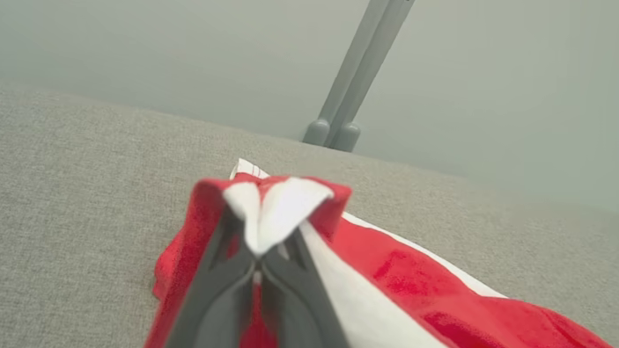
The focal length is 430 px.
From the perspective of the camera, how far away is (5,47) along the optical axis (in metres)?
0.526

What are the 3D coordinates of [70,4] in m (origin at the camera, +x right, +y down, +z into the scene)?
(-0.303, -0.219, 0.521)

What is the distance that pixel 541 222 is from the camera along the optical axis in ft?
1.469

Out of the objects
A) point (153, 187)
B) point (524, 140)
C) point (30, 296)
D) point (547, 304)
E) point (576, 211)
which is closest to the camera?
point (30, 296)

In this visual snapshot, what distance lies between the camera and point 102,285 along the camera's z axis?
20.2cm

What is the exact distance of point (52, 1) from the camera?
1.678ft

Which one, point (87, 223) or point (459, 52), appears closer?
point (87, 223)

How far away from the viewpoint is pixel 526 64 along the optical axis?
30.56 inches

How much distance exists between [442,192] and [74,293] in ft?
1.070

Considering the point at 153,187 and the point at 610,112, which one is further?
the point at 610,112

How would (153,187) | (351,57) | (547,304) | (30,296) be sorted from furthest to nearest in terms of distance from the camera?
(351,57) → (547,304) → (153,187) → (30,296)

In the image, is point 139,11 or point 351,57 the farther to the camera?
point 351,57

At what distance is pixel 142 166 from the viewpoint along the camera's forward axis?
28.9 cm

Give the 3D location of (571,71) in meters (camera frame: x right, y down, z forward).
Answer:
(0.446, -0.175, 0.808)

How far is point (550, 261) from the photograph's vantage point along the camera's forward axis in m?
0.386

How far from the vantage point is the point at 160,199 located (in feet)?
0.880

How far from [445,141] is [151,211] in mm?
680

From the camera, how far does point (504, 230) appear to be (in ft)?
1.308

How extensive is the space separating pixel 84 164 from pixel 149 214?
62 millimetres

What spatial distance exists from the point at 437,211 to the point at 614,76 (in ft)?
2.144

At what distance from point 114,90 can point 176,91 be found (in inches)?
3.55

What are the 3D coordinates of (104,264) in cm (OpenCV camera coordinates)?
(-10.6, 4.7, 21.2)

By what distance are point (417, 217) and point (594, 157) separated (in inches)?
30.16
